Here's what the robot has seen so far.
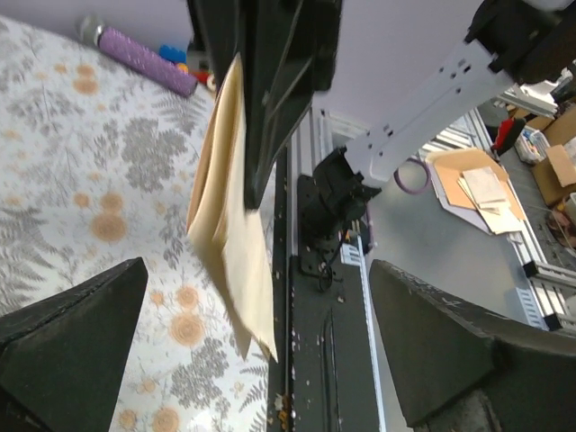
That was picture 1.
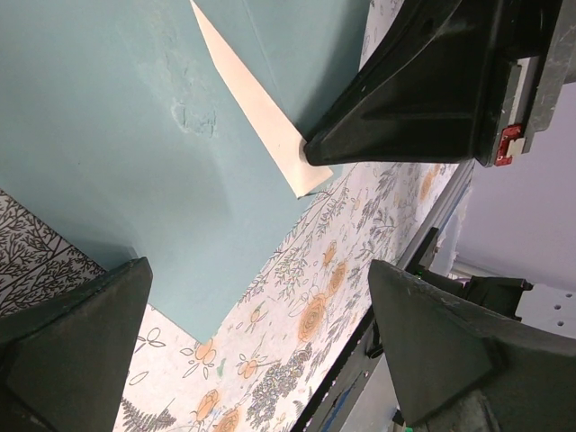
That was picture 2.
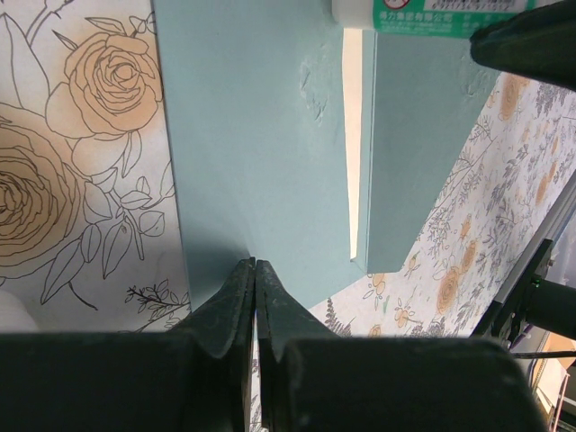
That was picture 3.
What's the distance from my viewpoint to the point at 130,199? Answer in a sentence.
The photo places the point at 130,199 at a depth of 111 mm.
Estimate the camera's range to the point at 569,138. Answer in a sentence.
The camera is separated from the point at 569,138 by 548 mm.
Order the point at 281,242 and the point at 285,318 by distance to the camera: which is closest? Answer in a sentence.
In the comparison between the point at 281,242 and the point at 285,318, the closer to the camera is the point at 285,318.
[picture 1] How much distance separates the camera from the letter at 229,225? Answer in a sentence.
Seen from the camera, the letter at 229,225 lies at a depth of 109 mm.
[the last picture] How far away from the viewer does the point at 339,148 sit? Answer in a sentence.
The camera's distance to the point at 339,148 comes out to 179 mm.
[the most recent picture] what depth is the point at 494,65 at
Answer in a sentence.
The camera is separated from the point at 494,65 by 125 mm.
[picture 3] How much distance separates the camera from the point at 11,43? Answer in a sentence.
The distance from the camera to the point at 11,43 is 82 mm.
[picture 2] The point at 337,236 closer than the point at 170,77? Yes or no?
No
